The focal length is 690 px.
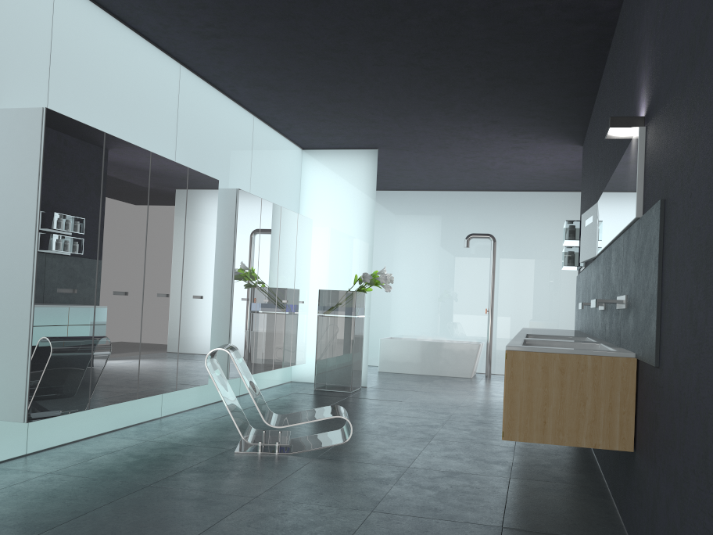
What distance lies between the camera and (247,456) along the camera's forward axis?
5677mm

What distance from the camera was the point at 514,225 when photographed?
1420 cm

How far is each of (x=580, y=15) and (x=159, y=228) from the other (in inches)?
163

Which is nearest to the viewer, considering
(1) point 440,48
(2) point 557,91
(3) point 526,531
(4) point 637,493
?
(4) point 637,493

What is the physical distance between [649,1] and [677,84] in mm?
1268

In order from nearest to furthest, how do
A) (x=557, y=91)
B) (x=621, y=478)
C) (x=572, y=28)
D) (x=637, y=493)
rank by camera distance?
(x=637, y=493), (x=621, y=478), (x=572, y=28), (x=557, y=91)

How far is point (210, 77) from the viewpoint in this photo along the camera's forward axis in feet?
26.2

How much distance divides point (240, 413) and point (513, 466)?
243 cm

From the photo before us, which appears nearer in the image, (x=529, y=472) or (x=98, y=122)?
(x=529, y=472)

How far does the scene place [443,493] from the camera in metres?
4.77

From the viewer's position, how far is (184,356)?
6949 millimetres

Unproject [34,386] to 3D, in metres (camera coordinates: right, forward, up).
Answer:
(-2.26, 4.89, -0.84)

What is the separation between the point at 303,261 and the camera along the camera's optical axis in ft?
34.1

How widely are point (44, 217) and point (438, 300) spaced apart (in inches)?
408

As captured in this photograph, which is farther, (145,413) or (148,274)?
(145,413)

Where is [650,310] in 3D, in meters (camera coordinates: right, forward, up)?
(1.48, 3.46, -0.22)

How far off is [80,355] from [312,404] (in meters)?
3.88

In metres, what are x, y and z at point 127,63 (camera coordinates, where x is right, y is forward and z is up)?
(-2.14, 6.59, 1.91)

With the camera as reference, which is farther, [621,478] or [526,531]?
[621,478]

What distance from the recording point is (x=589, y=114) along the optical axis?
8.62 m

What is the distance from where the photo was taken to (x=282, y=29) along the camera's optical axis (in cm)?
646

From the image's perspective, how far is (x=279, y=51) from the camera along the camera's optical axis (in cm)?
702

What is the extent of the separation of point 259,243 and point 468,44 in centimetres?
363
